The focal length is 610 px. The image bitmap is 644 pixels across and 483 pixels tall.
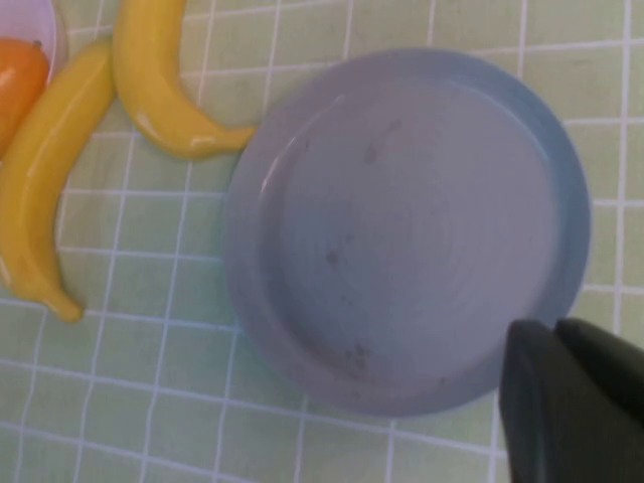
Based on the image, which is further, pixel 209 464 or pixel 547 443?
pixel 209 464

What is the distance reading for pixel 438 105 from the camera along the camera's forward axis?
1.022 feet

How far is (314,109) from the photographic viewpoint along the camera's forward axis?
1.090ft

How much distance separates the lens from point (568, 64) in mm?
294

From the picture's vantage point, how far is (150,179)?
14.76 inches

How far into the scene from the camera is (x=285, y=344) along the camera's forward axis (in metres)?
0.315

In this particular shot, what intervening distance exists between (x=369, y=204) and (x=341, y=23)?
0.350 feet

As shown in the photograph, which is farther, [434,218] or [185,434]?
[185,434]

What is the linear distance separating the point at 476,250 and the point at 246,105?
0.159 meters

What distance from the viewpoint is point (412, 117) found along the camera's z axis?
1.037 feet

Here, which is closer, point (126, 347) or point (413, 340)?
point (413, 340)

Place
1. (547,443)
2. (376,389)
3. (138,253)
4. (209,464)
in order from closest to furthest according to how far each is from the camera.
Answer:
(547,443)
(376,389)
(209,464)
(138,253)

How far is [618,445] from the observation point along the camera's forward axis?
0.073m

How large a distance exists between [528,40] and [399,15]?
70 mm

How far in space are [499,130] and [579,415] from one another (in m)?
0.238

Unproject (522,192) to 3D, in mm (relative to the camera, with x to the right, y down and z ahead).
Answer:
(96, -29, 290)

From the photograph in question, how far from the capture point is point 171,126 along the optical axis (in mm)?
347

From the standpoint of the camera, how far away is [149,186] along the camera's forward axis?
375 millimetres

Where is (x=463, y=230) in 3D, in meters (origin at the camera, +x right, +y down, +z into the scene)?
(0.070, -0.012, 0.298)

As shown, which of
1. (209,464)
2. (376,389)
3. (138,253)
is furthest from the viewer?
(138,253)

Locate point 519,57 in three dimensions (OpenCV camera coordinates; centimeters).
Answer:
(9.8, -9.7, 30.2)

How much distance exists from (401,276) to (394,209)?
3.5 centimetres

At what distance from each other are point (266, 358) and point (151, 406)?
8.3 centimetres
